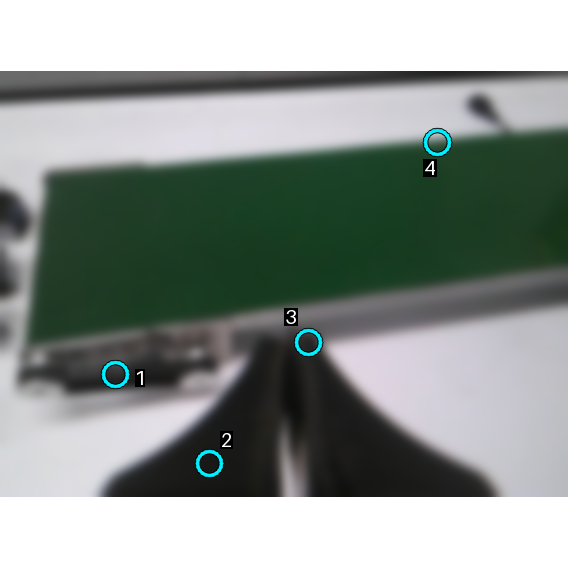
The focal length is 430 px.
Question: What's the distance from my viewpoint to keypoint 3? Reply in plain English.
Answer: Its depth is about 11.4 cm.

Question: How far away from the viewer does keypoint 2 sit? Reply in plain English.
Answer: 6.2 cm from the camera.

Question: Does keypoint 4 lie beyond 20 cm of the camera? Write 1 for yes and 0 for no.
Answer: 1

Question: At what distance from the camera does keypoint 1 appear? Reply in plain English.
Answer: I'd estimate 28.0 cm.

